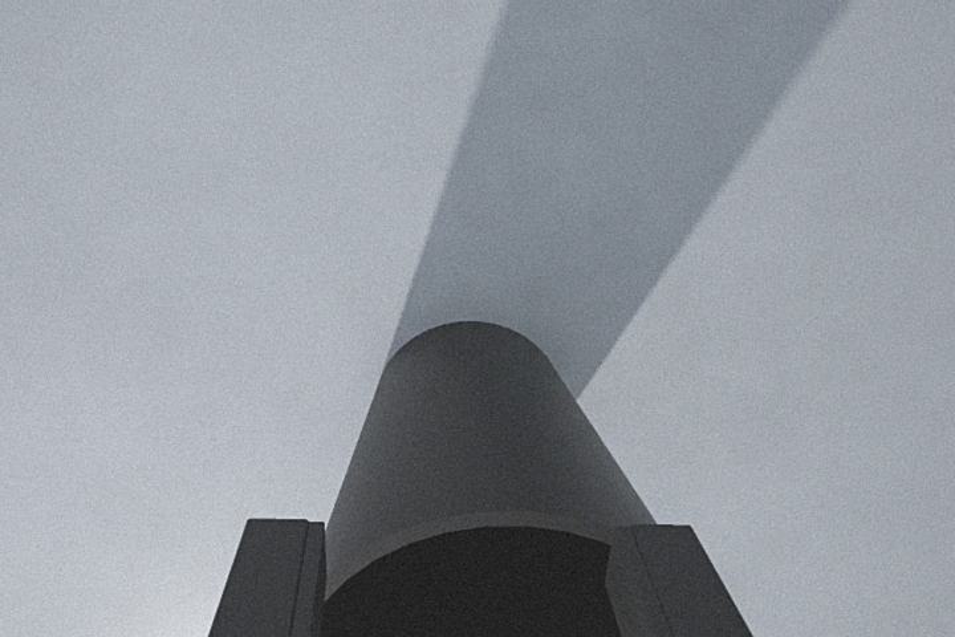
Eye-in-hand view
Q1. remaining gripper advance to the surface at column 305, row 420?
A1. 0.123 metres

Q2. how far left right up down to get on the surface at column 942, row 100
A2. 0.130 metres to the right, 0.040 metres up

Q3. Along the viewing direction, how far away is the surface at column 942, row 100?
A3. 0.198 metres

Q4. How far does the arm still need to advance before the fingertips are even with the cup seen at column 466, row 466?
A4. 0.034 metres

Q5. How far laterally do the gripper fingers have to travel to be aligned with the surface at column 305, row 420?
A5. 0.039 metres to the left

